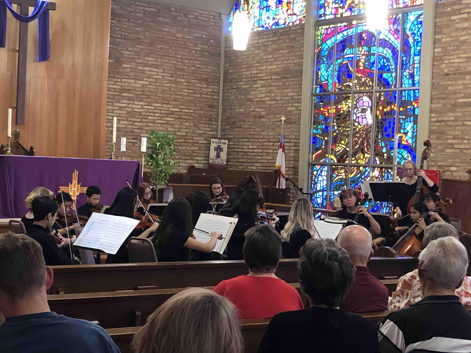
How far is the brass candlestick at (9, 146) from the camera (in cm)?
719.9
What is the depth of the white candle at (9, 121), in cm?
715.6
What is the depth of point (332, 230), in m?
4.922
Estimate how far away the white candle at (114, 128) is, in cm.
797.7
